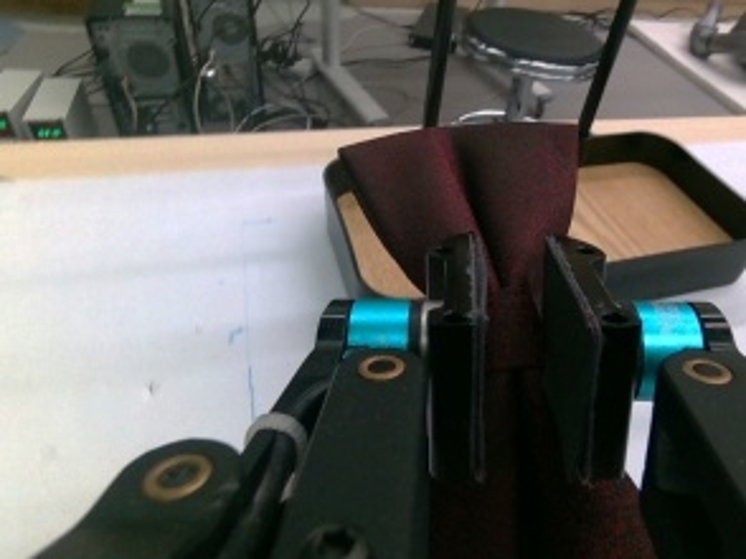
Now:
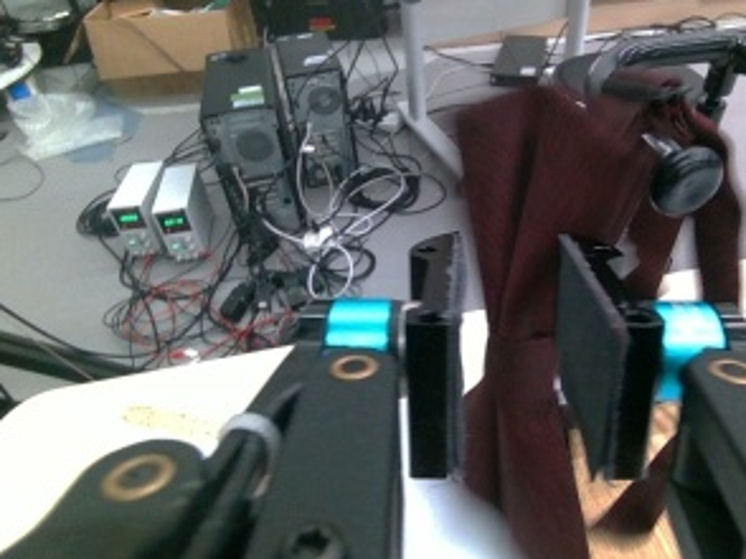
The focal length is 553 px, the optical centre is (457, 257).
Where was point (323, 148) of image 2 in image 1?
[226, 79]
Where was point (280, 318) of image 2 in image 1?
hidden
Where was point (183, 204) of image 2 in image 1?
[62, 114]
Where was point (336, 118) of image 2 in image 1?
[242, 48]
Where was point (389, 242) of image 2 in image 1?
hidden
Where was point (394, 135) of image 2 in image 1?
[305, 81]
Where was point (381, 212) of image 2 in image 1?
hidden
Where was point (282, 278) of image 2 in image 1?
hidden
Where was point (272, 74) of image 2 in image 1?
out of view
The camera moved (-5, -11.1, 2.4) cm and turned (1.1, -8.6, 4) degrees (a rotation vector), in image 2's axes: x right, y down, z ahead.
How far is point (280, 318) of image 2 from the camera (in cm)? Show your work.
In image 1: hidden, so can't triangulate
Estimated depth ≈ 125.3 cm
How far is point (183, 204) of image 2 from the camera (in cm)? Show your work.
In image 1: (62, 114)
Lens distortion: small
With the camera's turn undone = (62, 114) rotated by (-1.1, 8.6, -4) degrees = (170, 160)
Shift in y = 160 − 204 = -44 px
Pixels from centre = 160 − 257 = -97 px
Depth = (focal length × move down − pixels from centre × move ahead) ÷ shift = (553 × (-11.1) − (-97) × 2.4) ÷ (-44) = (-6138.3 − (-232.8)) ÷ (-44) = -5905.5 ÷ (-44) = 134.2 cm
